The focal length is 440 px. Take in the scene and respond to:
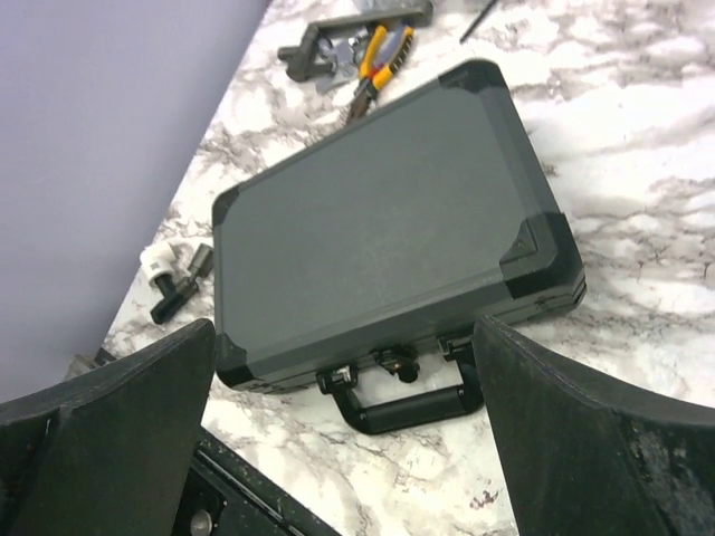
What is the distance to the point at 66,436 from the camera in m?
0.074

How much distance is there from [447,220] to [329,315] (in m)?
0.119

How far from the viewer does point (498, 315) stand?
327 mm

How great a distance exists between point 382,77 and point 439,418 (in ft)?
1.306

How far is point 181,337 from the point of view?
12.3 centimetres

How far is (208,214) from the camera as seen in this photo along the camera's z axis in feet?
2.085

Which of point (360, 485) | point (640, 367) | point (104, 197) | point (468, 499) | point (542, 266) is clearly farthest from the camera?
point (104, 197)

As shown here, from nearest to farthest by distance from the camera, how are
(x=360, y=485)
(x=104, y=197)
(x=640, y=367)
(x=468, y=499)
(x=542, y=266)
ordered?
(x=542, y=266) < (x=640, y=367) < (x=468, y=499) < (x=360, y=485) < (x=104, y=197)

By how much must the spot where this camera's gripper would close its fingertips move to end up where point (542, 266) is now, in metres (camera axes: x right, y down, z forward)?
(0.123, -0.023, 0.134)

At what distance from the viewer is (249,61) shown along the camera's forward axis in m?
0.712

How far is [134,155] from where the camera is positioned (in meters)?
0.672

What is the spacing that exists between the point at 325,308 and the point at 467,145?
0.559ft

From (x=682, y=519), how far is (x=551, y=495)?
1.38 inches

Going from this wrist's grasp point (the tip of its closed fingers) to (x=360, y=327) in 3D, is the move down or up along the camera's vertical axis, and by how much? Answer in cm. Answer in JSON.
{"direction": "down", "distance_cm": 2.4}

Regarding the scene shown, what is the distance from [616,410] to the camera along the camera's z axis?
0.230 ft

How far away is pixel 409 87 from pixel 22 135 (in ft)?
1.639

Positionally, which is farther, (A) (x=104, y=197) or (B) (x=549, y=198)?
(A) (x=104, y=197)

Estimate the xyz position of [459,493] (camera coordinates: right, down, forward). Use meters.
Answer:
(0.081, 0.182, 0.356)

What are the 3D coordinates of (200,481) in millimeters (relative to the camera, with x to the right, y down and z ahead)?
(-179, 234, 482)

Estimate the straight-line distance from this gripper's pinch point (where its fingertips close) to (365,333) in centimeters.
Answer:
18.8

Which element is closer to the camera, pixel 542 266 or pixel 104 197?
pixel 542 266

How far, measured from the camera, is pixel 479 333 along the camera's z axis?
14.2 cm

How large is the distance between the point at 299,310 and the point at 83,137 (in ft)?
1.564

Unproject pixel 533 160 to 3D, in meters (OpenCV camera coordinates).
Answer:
(0.124, -0.080, 0.314)

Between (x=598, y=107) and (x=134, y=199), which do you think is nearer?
(x=598, y=107)

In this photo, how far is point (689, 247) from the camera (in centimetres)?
33.1

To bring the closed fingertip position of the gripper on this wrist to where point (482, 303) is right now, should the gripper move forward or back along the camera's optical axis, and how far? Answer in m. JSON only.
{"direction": "forward", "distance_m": 0.153}
